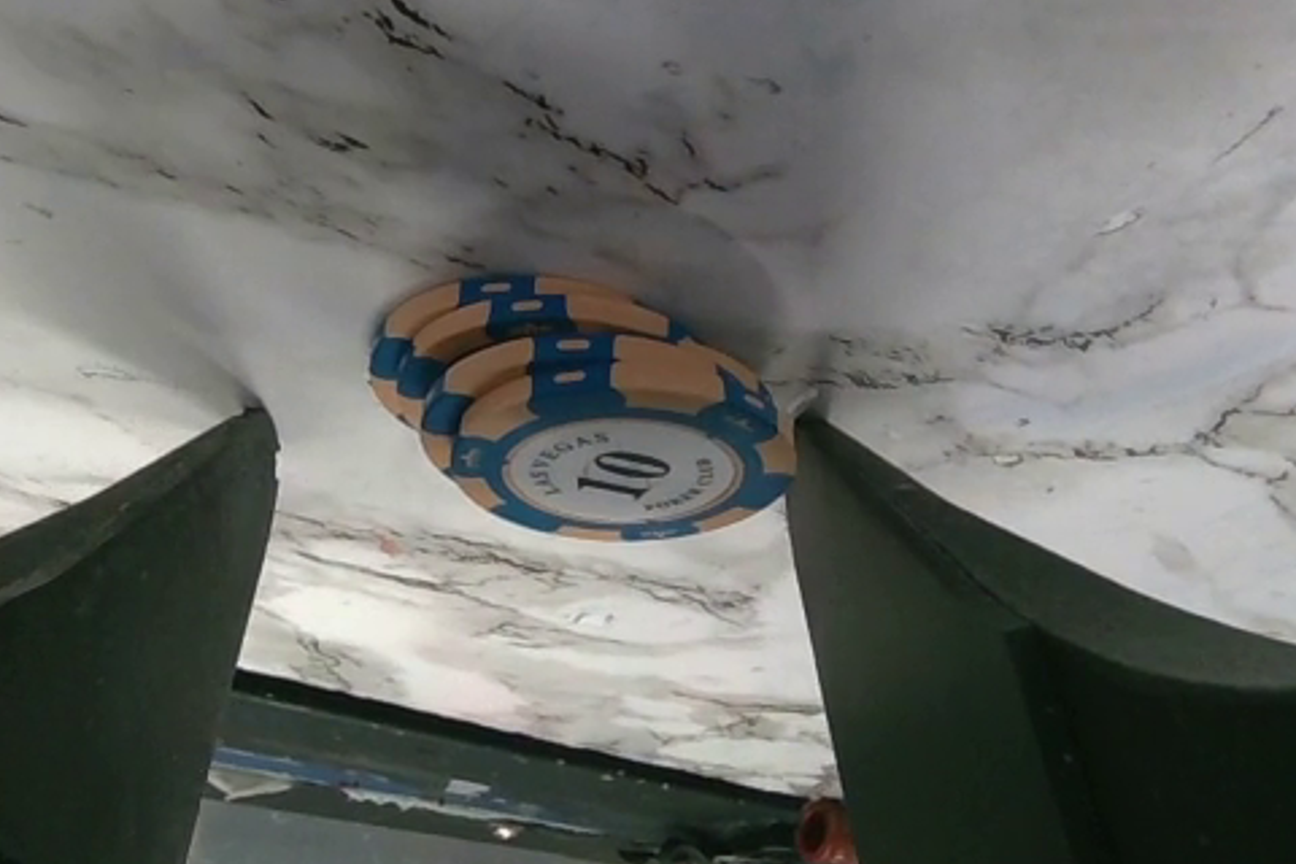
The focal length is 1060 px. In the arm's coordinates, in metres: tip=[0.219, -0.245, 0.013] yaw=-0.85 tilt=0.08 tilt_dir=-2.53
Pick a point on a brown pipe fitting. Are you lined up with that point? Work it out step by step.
Brown pipe fitting: at (822, 835)
Spot straight below the gripper: (529, 431)
Offset right in the picture ~ 0.090 m
Offset up in the picture ~ -0.271 m
Picture right, in the arm's axes = (cos(yaw), sin(yaw)) = (cos(-0.85), sin(-0.85)) = (0.660, -0.751)
Picture up, in the arm's axes = (-sin(yaw), cos(yaw)) = (0.751, 0.660)
Move = offset right * picture right + offset up * picture up = 0.090 * (0.660, -0.751) + (-0.271) * (0.751, 0.660) = (-0.144, -0.246) m
Target = tip + move = (0.219, -0.245) + (-0.144, -0.246) = (0.075, -0.491) m
Distance to move = sqrt((-0.144)**2 + (-0.246)**2) = 0.285 m
Lined up (within 0.02 m)? 0.285 >= 0.02, so no
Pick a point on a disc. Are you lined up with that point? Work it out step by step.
Disc: at (654, 444)
Spot straight below the gripper: (529, 431)
Offset right in the picture ~ 0.016 m
Offset up in the picture ~ 0.029 m
Picture right, in the arm's axes = (cos(yaw), sin(yaw)) = (cos(-0.85), sin(-0.85)) = (0.660, -0.751)
Picture up, in the arm's axes = (-sin(yaw), cos(yaw)) = (0.751, 0.660)
Move = offset right * picture right + offset up * picture up = 0.016 * (0.660, -0.751) + 0.029 * (0.751, 0.660) = (0.032, 0.007) m
Target = tip + move = (0.219, -0.245) + (0.032, 0.007) = (0.251, -0.238) m
Distance to move = sqrt(0.032**2 + 0.007**2) = 0.033 m
Lined up (within 0.02 m)? 0.033 >= 0.02, so no
